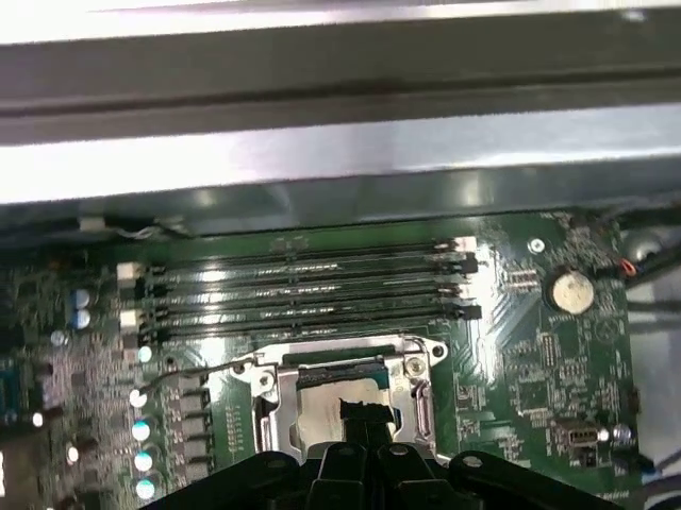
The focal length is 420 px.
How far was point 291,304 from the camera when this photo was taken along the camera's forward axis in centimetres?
19.9

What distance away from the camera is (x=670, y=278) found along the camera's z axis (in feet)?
0.74

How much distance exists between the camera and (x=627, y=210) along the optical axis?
0.22m

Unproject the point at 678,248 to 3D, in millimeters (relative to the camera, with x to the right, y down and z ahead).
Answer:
(176, -7, 216)

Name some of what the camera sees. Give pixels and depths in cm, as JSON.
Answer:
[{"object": "cpu", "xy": [316, 409], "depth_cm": 19.3}]

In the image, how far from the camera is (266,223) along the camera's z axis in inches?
7.48

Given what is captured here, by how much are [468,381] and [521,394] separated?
27 mm

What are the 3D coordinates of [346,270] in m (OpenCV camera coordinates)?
(0.004, 0.004, 0.200)

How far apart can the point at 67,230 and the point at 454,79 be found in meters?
0.16

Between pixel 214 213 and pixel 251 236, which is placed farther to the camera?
pixel 251 236

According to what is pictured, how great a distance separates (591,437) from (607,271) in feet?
0.26

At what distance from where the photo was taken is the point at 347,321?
20.0cm

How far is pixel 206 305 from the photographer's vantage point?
0.20 m

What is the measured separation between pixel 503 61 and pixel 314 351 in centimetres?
16.6

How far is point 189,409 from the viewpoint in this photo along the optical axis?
7.57 inches

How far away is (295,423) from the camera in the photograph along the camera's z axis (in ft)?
0.62

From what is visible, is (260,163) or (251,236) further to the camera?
(251,236)

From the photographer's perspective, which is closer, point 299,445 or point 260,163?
point 260,163
